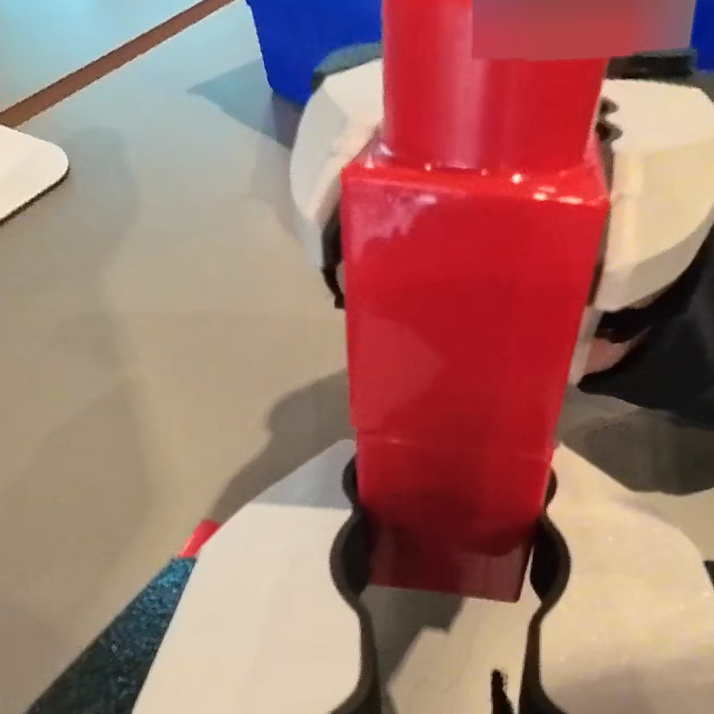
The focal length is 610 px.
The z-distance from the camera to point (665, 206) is 87 mm.
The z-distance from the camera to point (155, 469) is 274 mm.
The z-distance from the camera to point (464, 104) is 71 mm.
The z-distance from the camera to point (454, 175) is 75 mm.
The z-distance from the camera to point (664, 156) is 92 mm.
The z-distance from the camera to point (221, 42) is 562 mm.
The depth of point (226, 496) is 262 mm.
